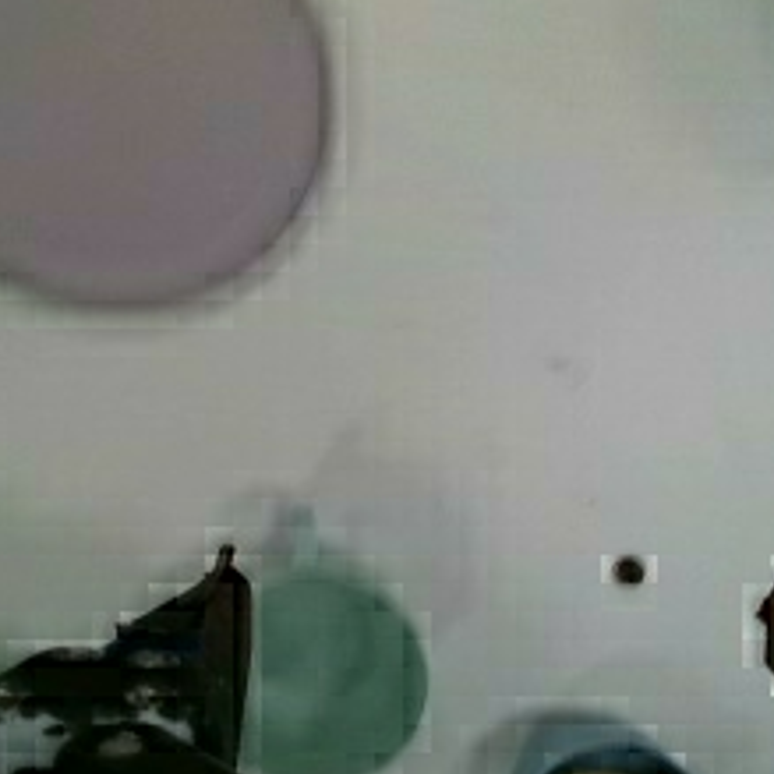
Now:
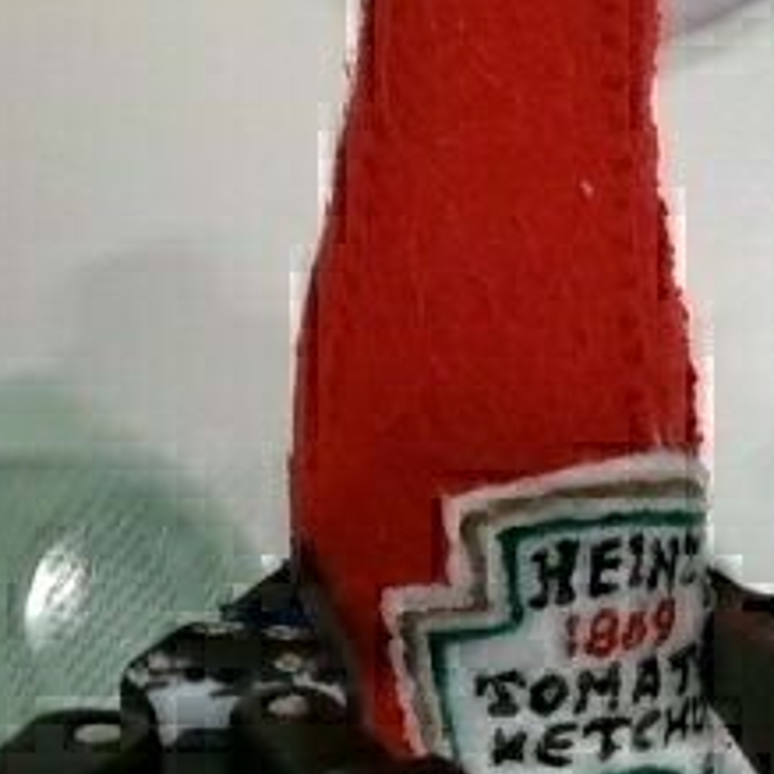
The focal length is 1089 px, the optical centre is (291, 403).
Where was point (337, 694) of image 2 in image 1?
on the gripper
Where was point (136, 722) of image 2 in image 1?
on the gripper
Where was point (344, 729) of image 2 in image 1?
on the gripper
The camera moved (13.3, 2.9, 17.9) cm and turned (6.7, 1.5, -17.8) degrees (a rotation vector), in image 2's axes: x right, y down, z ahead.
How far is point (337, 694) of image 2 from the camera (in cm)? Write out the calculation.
Same point in image 1: it moves with the camera, so can't triangulate
Depth ~ 11.4 cm
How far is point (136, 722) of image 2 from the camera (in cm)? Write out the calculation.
Same point in image 1: it moves with the camera, so can't triangulate
Depth ~ 10.6 cm
